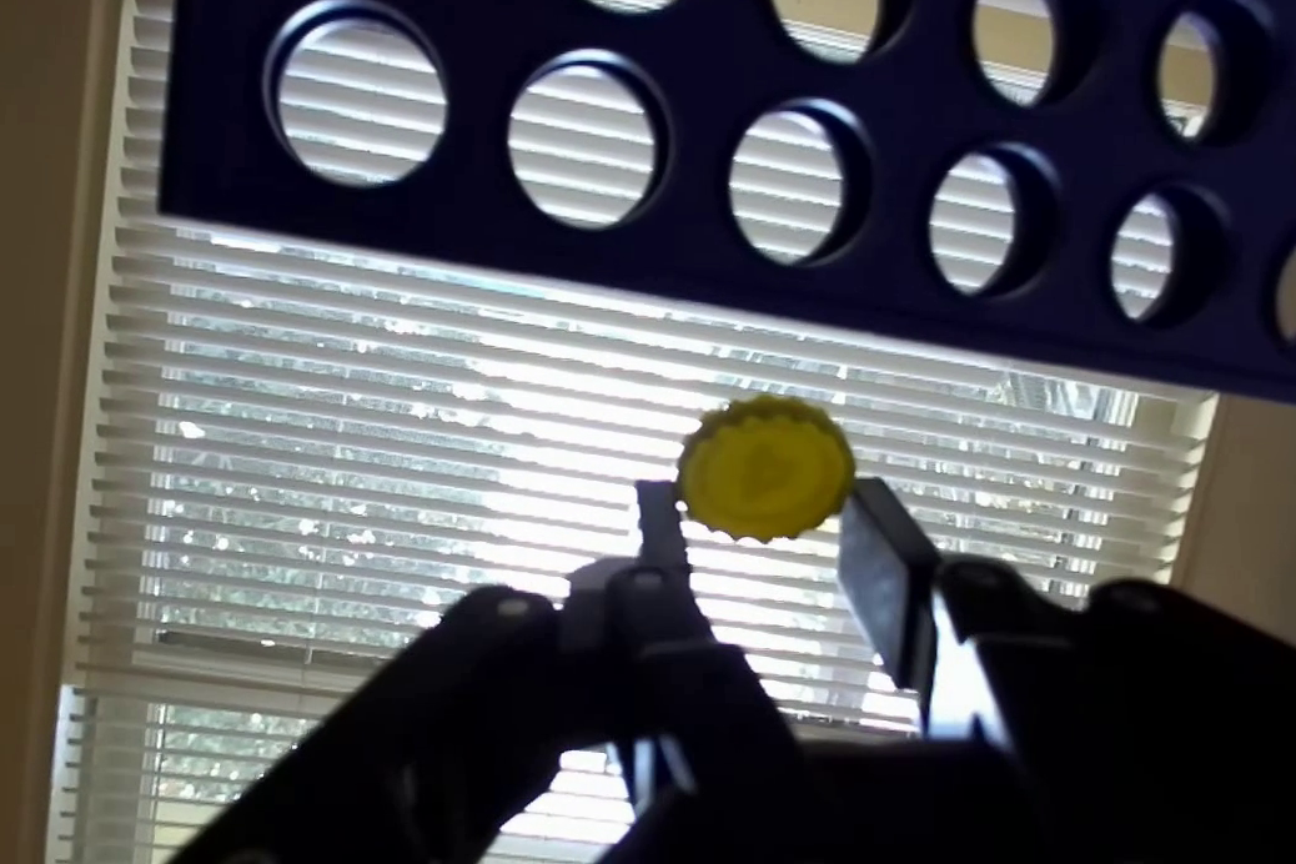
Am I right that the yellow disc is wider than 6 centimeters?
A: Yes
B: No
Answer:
B: No
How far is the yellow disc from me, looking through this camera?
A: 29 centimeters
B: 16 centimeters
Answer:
B: 16 centimeters
